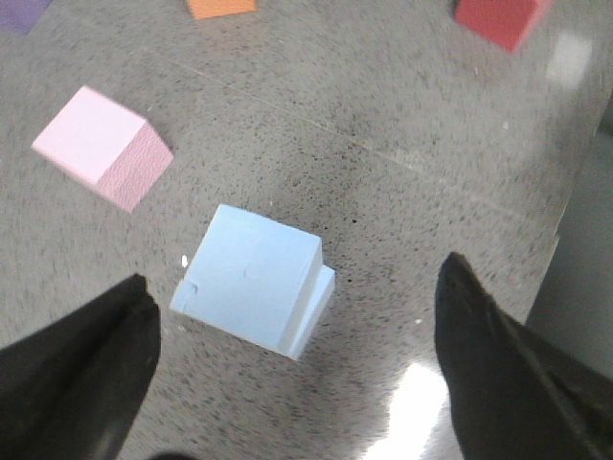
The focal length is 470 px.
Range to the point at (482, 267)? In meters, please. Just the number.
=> 0.350
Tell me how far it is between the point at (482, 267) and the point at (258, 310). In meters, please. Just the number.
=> 0.195
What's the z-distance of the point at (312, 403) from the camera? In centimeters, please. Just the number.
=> 32.4
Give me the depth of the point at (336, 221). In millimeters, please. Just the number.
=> 369
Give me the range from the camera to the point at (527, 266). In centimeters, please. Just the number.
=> 34.9
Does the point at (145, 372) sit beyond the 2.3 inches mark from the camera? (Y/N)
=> Y
